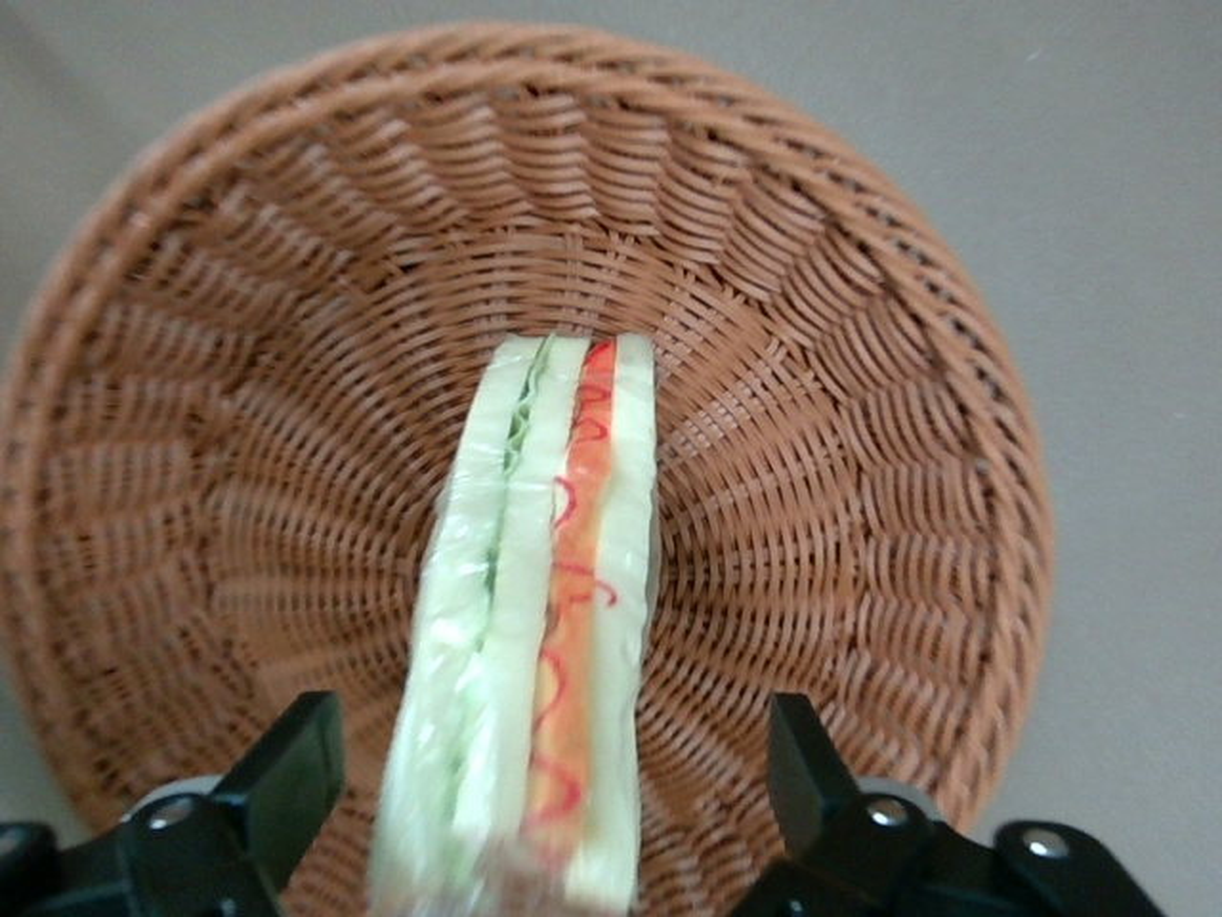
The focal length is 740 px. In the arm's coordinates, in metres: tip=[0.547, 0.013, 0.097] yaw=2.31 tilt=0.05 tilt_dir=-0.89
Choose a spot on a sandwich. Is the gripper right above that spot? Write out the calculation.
Sandwich: at (556, 612)
Where the gripper would land: (561, 705)
Offset right in the picture ≈ 0.000 m
Offset up in the picture ≈ 0.022 m
Picture right, in the arm's axes = (cos(yaw), sin(yaw)) = (cos(2.31), sin(2.31)) = (-0.674, 0.739)
Picture up, in the arm's axes = (-sin(yaw), cos(yaw)) = (-0.739, -0.674)
Move = offset right × picture right + offset up × picture up = 0.000 × (-0.674, 0.739) + 0.022 × (-0.739, -0.674) = (-0.016, -0.015) m
New position = tip + move = (0.547, 0.013) + (-0.016, -0.015) = (0.531, -0.002) m
Length of the move = √((-0.016)² + (-0.015)²) = 0.022 m
Lined up (within 0.02 m)? 0.022 ≥ 0.02, so no
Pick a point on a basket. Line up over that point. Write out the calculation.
Basket: at (231, 383)
Where the gripper would land: (561, 705)
Offset right in the picture ≈ -0.114 m
Offset up in the picture ≈ 0.068 m
Picture right, in the arm's axes = (cos(yaw), sin(yaw)) = (cos(2.31), sin(2.31)) = (-0.674, 0.739)
Picture up, in the arm's axes = (-sin(yaw), cos(yaw)) = (-0.739, -0.674)
Move = offset right × picture right + offset up × picture up = -0.114 × (-0.674, 0.739) + 0.068 × (-0.739, -0.674) = (0.027, -0.130) m
New position = tip + move = (0.547, 0.013) + (0.027, -0.130) = (0.574, -0.117) m
Length of the move = √(0.027² + (-0.130)²) = 0.133 m
Lined up already (within 0.02 m)? 0.133 ≥ 0.02, so no
